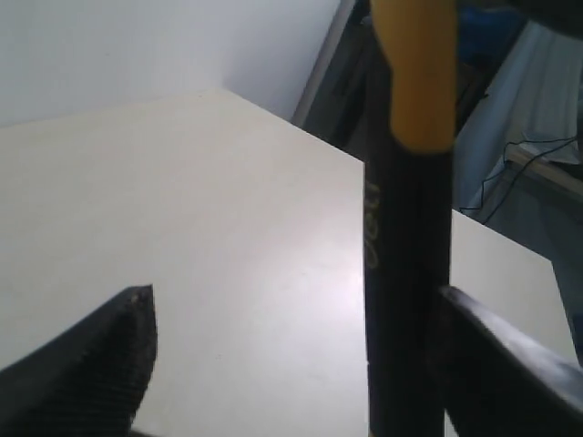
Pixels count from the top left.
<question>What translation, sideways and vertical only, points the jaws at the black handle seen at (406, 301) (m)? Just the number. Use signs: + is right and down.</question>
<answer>+0.026, -0.011</answer>
